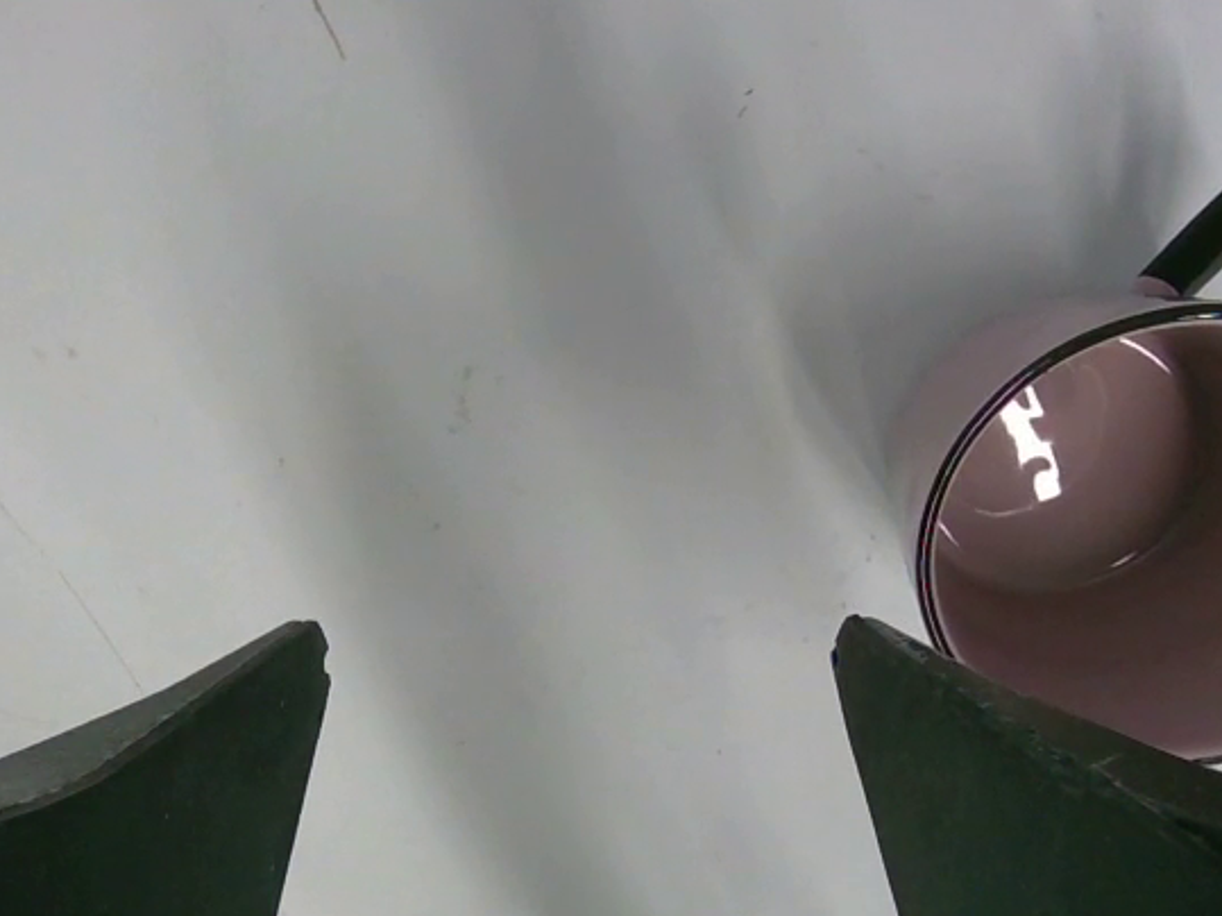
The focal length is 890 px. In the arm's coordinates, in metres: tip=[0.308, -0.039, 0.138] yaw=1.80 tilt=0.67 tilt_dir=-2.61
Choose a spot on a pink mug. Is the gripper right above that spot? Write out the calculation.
Pink mug: at (1098, 459)
Where the gripper would land: (671, 474)
Gap right in the image ≈ 0.114 m
Gap up in the image ≈ 0.010 m
Image right, in the arm's axes = (cos(yaw), sin(yaw)) = (cos(1.80), sin(1.80)) = (-0.227, 0.974)
Image up, in the arm's axes = (-sin(yaw), cos(yaw)) = (-0.974, -0.227)
Move = gap right * image right + gap up * image up = 0.114 * (-0.227, 0.974) + 0.010 * (-0.974, -0.227) = (-0.036, 0.109) m
Target = tip + move = (0.308, -0.039) + (-0.036, 0.109) = (0.272, 0.070) m
Length of the move = sqrt((-0.036)^2 + 0.109^2) = 0.115 m
Lined up (within 0.02 m)? 0.115 >= 0.02, so no
